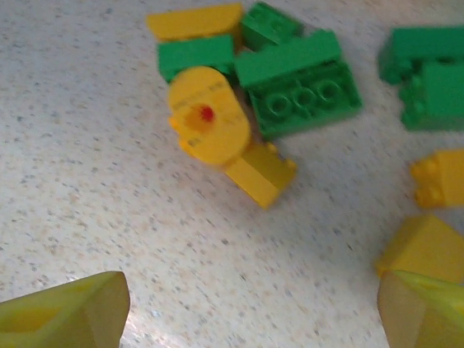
Prompt: If I put my fingers on the left side of the small green brick near (x=265, y=26), from the camera's view, are they between the small green brick near (x=265, y=26) and the larger green brick near (x=450, y=96)?
Response: No.

Prompt: Scrolling through this picture from its upper end, which of the larger green brick near (x=450, y=96) or the small green brick near (x=265, y=26) do you come across first?
Response: The small green brick.

Prompt: Sweeping a sheet leftward across the whole view, which ends up covered first: the small green brick near (x=265, y=26) or the larger green brick near (x=450, y=96)?
Response: The larger green brick.

Prompt: Tearing strips off a print of this image starting at its bottom, which of the small green brick near (x=265, y=26) or the larger green brick near (x=450, y=96) is torn away first?
Response: The larger green brick.

